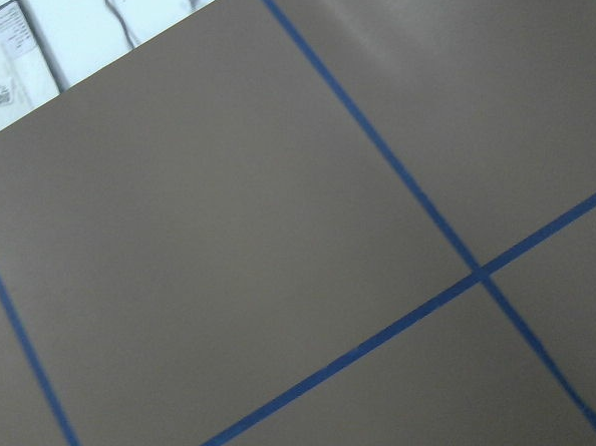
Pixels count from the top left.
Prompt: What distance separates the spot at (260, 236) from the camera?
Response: 45.2 cm

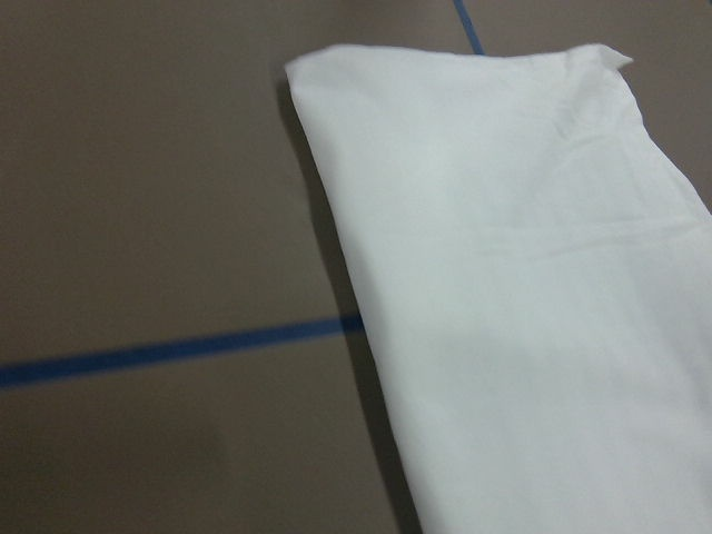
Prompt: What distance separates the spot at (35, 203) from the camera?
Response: 23.8 cm

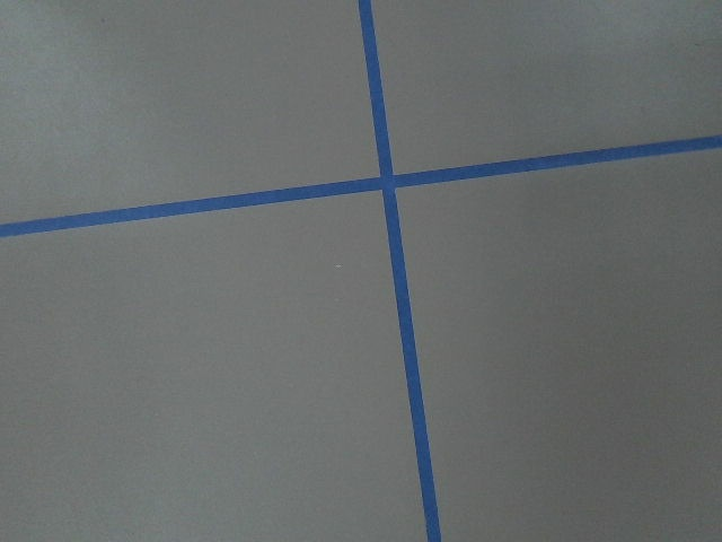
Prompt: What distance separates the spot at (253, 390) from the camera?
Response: 39.2 cm

